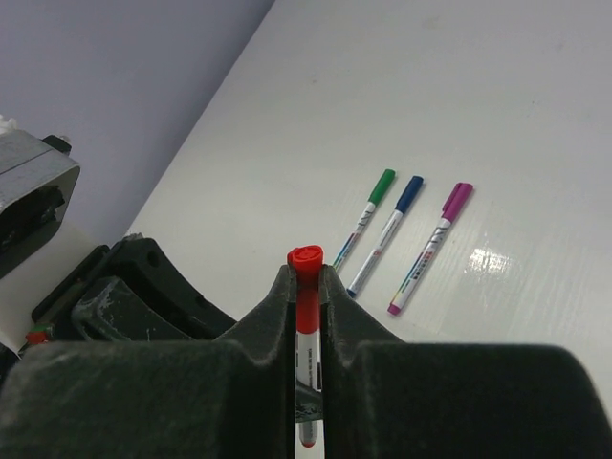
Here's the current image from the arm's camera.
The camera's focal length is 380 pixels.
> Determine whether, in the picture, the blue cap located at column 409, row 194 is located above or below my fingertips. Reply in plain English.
The blue cap located at column 409, row 194 appears above the fingertips in the picture.
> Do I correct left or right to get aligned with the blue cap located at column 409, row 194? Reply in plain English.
With respect to the fingers, the blue cap located at column 409, row 194 is located on the right.
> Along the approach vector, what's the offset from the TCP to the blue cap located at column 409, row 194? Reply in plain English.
Moving straight along its axis, the tool tip reaches the level of the blue cap located at column 409, row 194 after 18.5 cm.
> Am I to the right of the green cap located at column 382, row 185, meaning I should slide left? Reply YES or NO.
NO.
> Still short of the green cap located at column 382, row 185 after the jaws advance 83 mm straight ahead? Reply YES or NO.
YES.
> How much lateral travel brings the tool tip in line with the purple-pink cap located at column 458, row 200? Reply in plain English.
Measured left/right from the fingertips, the purple-pink cap located at column 458, row 200 sits 13.6 cm right.
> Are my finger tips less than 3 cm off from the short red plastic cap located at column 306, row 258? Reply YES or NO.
YES.
